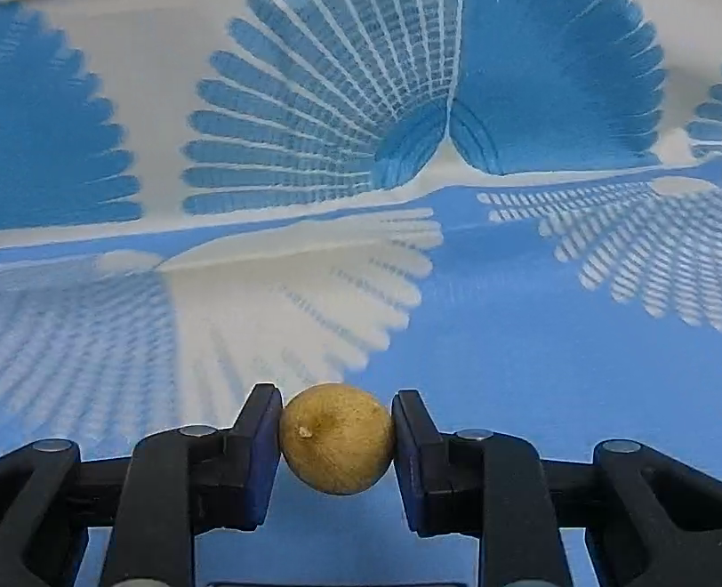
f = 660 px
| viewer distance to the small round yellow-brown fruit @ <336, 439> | 0.128 m |
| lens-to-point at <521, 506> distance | 0.079 m |
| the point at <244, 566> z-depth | 0.204 m |
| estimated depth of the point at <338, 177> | 0.345 m |
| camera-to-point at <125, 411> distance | 0.254 m |
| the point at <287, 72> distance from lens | 0.316 m |
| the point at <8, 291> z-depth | 0.304 m |
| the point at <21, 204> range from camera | 0.323 m |
